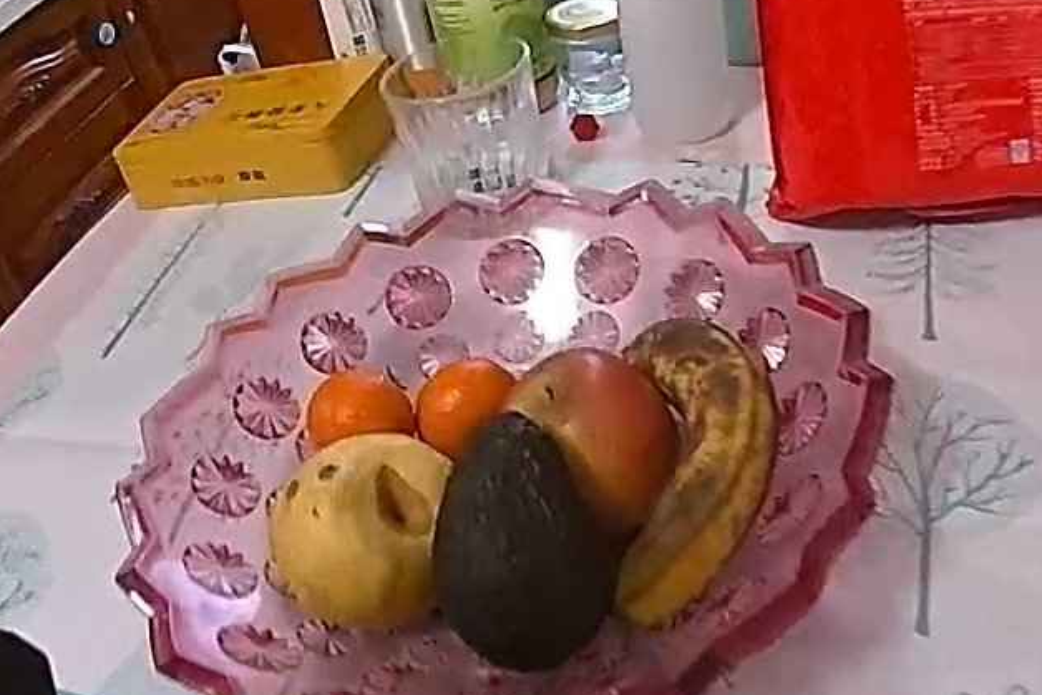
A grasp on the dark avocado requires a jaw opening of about 6 cm.
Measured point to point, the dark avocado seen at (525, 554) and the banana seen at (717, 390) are 9 cm apart.
